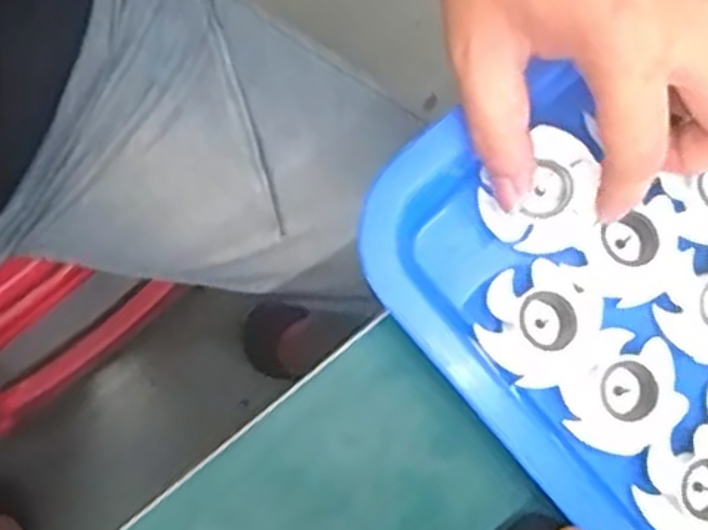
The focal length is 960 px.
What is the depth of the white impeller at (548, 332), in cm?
35.0
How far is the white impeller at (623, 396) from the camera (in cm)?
34.8
